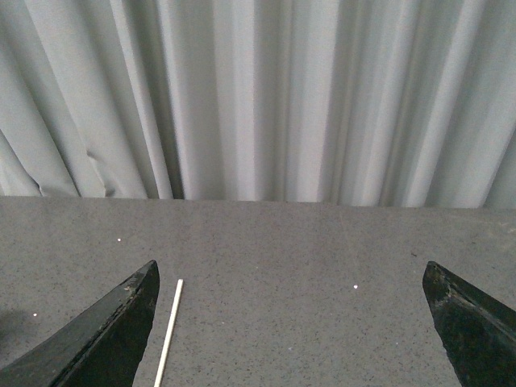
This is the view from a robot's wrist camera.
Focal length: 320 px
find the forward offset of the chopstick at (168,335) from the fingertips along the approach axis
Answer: 18.7 centimeters
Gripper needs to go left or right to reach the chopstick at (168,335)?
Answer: Left
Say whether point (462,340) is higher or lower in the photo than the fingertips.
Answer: Lower
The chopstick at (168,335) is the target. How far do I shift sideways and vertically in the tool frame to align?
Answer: Left 12.3 centimeters; down 28.6 centimeters
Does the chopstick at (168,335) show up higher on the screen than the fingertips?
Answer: No
